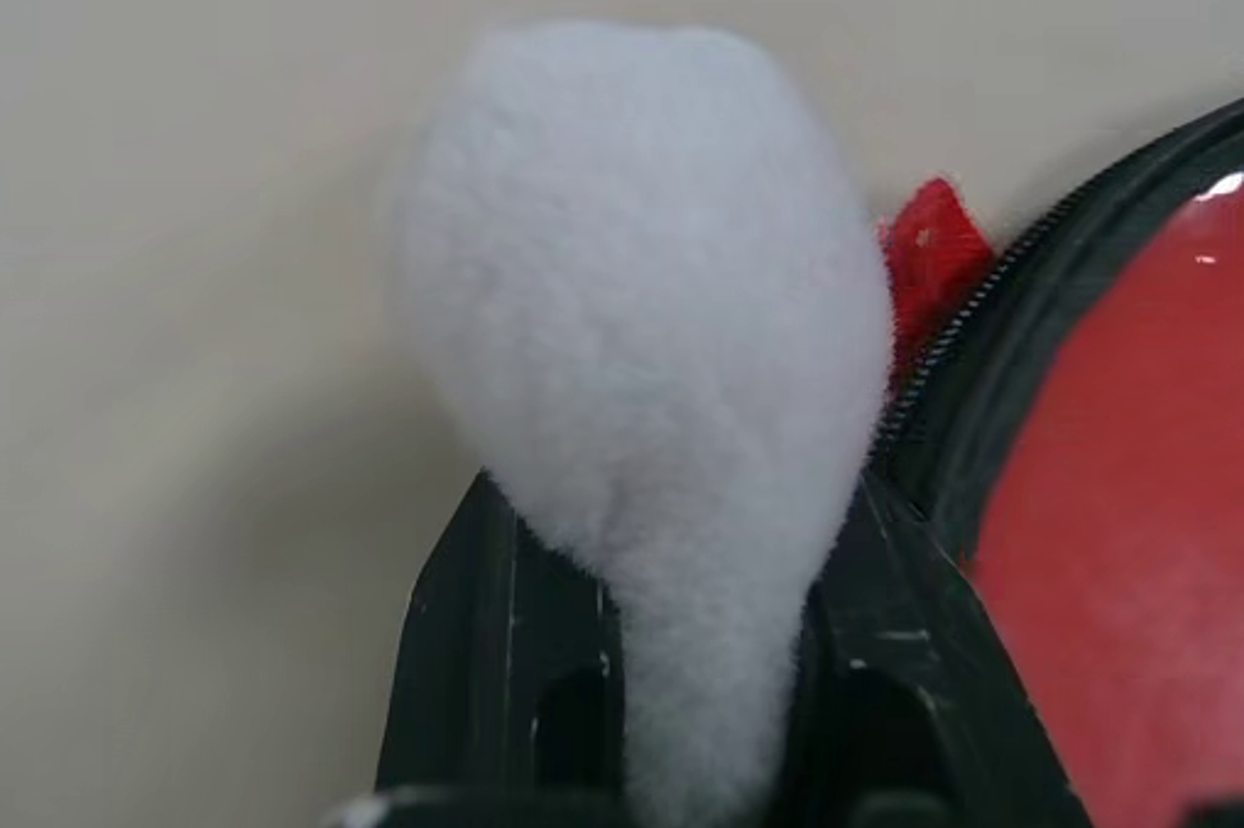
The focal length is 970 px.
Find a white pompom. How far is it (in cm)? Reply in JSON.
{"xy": [635, 376], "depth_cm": 6.0}
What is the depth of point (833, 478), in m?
0.065
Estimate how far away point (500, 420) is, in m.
0.064
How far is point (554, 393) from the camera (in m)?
0.062
